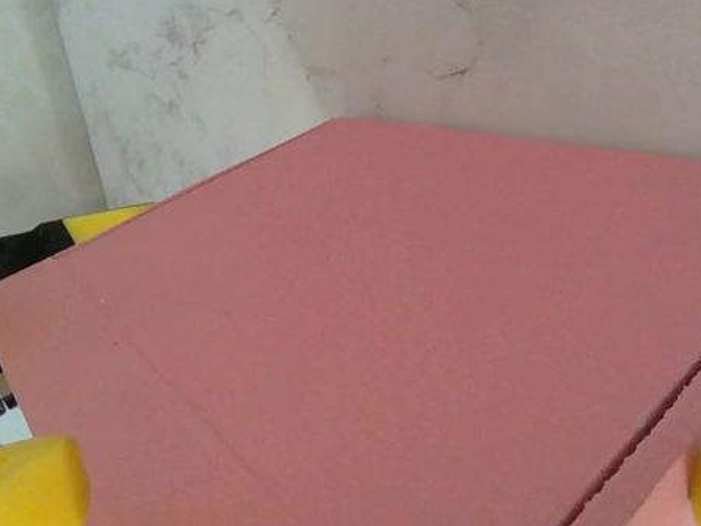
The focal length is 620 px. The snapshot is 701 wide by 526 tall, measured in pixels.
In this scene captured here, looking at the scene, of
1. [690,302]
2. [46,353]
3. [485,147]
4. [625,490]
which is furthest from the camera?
[485,147]

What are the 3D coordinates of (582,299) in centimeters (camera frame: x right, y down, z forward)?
(4.6, 0.7, 11.9)

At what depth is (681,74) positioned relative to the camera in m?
0.152

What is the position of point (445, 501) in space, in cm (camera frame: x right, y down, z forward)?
(1.4, 3.5, 9.1)

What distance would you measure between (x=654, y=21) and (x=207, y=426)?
146mm

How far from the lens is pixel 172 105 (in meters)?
0.449

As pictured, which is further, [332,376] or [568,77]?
[568,77]

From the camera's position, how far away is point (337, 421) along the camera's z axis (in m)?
0.110

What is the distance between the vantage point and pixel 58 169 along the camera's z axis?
2.354 feet

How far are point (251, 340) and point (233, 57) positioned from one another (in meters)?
0.253

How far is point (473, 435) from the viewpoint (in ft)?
0.326

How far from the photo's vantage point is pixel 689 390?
3.72 inches

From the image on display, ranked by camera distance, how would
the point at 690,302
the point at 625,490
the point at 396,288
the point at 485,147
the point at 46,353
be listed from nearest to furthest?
the point at 625,490, the point at 690,302, the point at 396,288, the point at 46,353, the point at 485,147

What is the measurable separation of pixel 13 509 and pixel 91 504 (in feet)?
0.104

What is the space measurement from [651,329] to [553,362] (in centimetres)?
1.9

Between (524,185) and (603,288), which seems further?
(524,185)

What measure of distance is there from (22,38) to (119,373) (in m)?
0.683

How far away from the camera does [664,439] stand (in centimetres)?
8.9

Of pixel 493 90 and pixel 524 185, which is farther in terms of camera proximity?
pixel 493 90

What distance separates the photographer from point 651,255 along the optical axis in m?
0.124

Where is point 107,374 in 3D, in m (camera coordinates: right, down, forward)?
(-0.055, 0.025, 0.145)

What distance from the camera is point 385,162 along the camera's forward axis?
0.694 ft

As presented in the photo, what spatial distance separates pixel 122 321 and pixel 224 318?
0.032 meters
